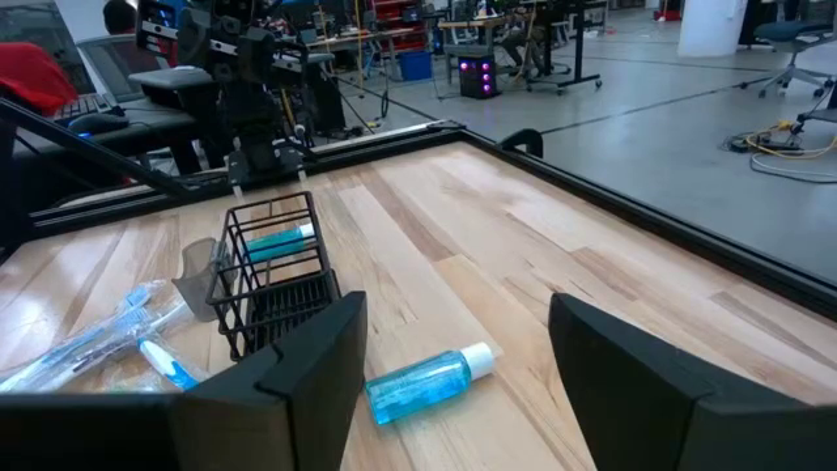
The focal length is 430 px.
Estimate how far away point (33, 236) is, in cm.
61.8
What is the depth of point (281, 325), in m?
0.363
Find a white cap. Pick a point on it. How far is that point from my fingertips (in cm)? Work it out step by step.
Where the fingertips would meet: at (460, 309), depth ≈ 10.9 cm
White cap: at (478, 353), depth ≈ 30.0 cm
Forward = object depth - fingertip depth = 30.0 - 10.9 = 19.1 cm
Right of the fingertips ≈ 3.1 cm
Down from the fingertips ≈ 6.4 cm
Distance = √(forward² + right² + down²) = √(19.1² + 3.1² + 6.4²) = 20.4 cm
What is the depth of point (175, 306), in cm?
41.1
